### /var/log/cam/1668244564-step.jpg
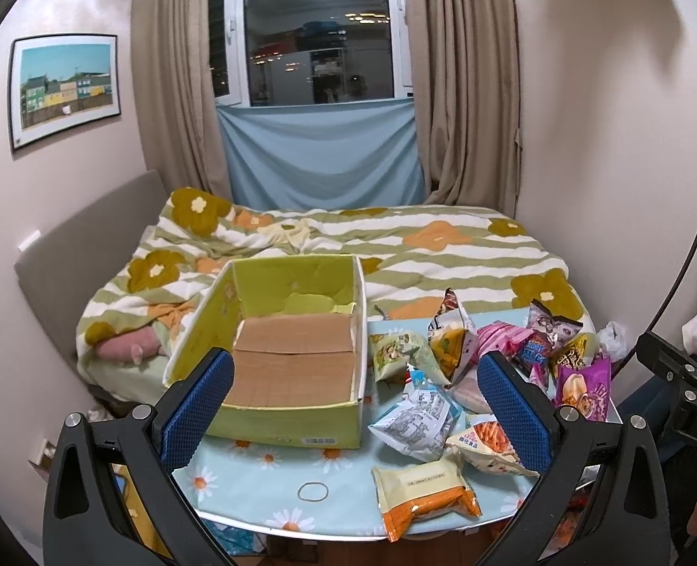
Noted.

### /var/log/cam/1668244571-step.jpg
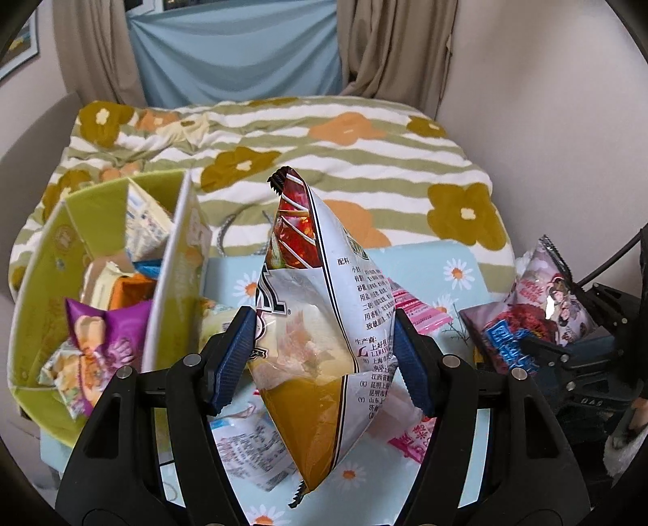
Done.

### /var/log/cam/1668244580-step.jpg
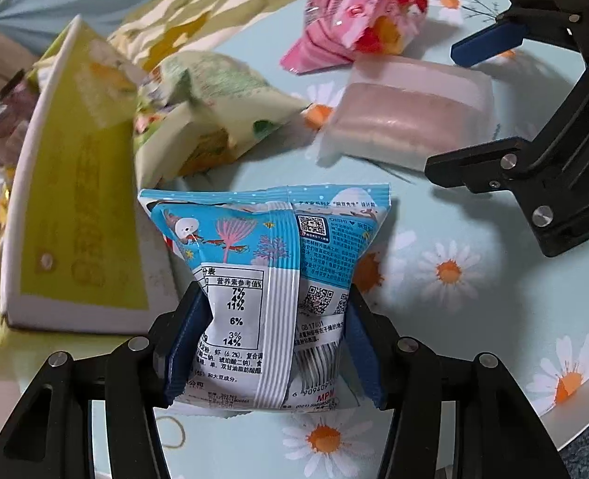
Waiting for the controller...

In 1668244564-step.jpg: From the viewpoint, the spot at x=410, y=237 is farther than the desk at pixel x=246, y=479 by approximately 87.7 cm.
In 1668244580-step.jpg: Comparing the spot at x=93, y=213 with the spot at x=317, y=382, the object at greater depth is the spot at x=93, y=213.
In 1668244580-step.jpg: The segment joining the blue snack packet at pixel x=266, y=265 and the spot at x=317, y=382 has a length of 4.7 cm.
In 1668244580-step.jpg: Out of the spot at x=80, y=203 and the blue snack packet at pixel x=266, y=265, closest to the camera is the blue snack packet at pixel x=266, y=265.
